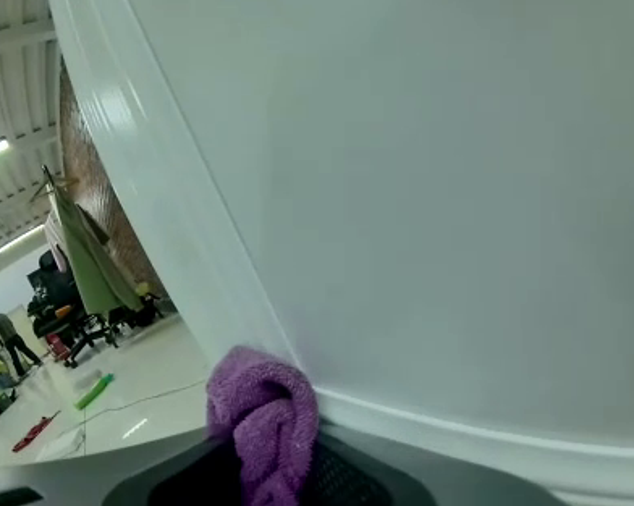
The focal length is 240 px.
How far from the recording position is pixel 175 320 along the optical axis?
1.406m

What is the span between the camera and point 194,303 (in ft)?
0.371

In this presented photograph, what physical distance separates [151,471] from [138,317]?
207.0 cm

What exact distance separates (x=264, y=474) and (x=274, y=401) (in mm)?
29

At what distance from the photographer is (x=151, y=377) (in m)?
0.727

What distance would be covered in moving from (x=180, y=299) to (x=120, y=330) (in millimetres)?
2142

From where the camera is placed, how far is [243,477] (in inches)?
2.58

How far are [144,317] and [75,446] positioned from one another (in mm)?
1377

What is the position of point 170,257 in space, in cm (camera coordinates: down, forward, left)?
(0.0, 10.9, 7.2)

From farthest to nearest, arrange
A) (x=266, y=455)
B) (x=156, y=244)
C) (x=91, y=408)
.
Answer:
1. (x=91, y=408)
2. (x=156, y=244)
3. (x=266, y=455)

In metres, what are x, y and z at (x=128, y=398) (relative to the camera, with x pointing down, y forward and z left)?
(0.514, 0.617, 0.680)

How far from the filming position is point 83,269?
1.183 metres

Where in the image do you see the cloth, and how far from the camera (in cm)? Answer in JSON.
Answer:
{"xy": [269, 487], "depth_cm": 6.5}

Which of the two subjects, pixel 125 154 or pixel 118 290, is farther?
pixel 118 290

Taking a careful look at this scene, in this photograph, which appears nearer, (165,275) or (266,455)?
(266,455)

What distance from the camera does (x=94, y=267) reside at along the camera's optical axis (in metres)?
1.244

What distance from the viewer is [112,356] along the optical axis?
1.182m

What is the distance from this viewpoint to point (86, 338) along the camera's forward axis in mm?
1577
